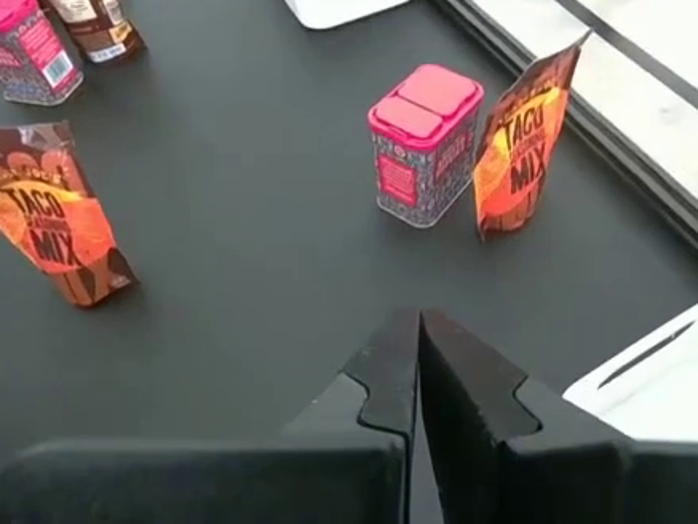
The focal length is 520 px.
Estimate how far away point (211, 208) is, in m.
0.379
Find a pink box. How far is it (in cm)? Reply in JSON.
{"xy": [424, 117], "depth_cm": 29.8}
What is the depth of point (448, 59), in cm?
46.0
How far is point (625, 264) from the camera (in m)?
0.326
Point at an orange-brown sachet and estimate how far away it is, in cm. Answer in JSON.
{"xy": [11, 166], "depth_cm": 27.2}
